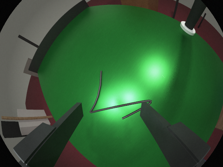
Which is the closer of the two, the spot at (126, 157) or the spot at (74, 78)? the spot at (126, 157)
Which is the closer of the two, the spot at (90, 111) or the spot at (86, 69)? the spot at (90, 111)
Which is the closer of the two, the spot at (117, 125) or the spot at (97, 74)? the spot at (117, 125)
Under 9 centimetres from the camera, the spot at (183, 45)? no
